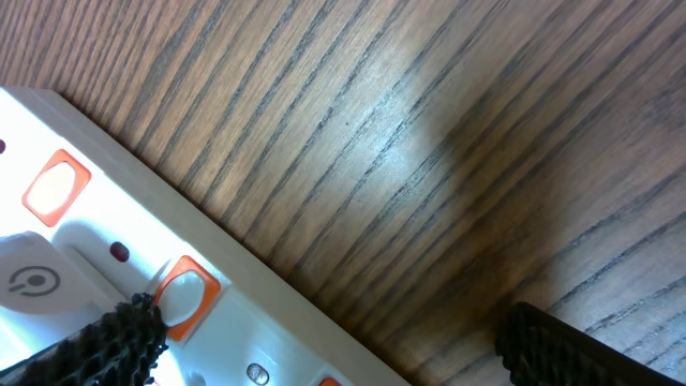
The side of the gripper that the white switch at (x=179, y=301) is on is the left.
